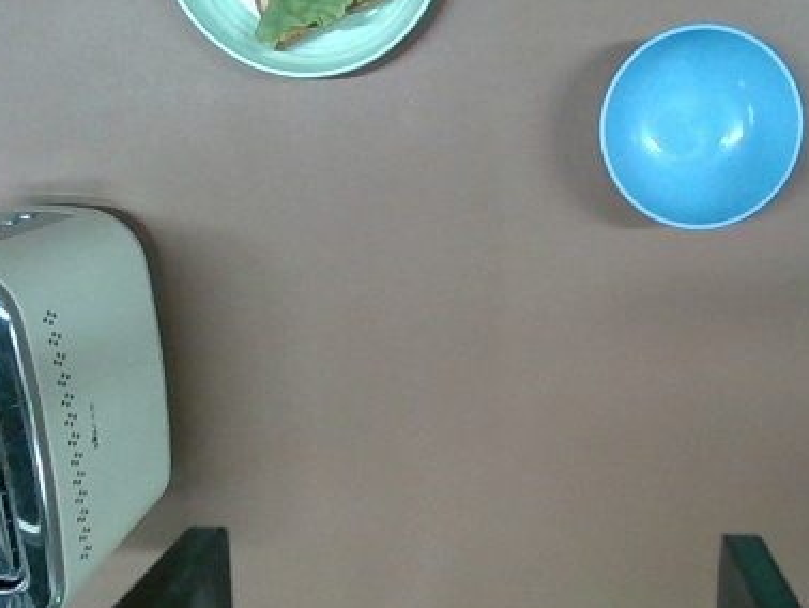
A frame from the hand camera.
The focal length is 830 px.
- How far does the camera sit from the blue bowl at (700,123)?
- 23.5 inches
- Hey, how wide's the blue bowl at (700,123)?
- 5.3 inches
